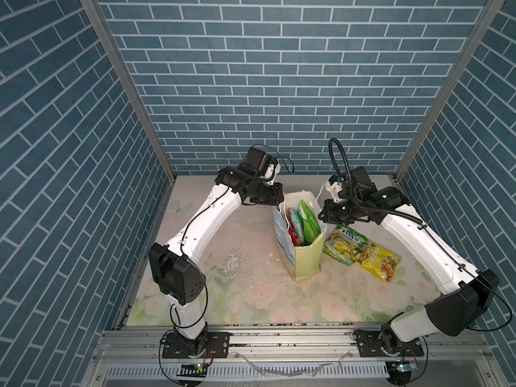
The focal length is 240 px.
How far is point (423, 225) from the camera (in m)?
0.473
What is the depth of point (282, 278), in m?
0.897
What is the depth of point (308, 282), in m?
0.885
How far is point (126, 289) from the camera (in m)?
0.904
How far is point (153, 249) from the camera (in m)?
0.462
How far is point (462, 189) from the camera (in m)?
0.848
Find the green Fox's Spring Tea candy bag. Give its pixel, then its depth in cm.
(342, 246), 94.0 cm
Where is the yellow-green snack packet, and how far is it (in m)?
(371, 256), 0.913 m
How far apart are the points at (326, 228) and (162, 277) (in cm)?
46.3
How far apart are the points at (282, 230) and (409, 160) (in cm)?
80.7
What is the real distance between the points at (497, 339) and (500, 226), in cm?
34.8
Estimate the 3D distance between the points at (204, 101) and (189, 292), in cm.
75.9
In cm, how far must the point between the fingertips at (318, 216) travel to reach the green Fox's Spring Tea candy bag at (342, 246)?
24.3
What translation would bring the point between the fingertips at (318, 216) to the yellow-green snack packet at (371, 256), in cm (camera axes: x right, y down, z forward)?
22.5, 16.4, 13.7
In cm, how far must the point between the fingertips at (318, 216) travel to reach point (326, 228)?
6.0
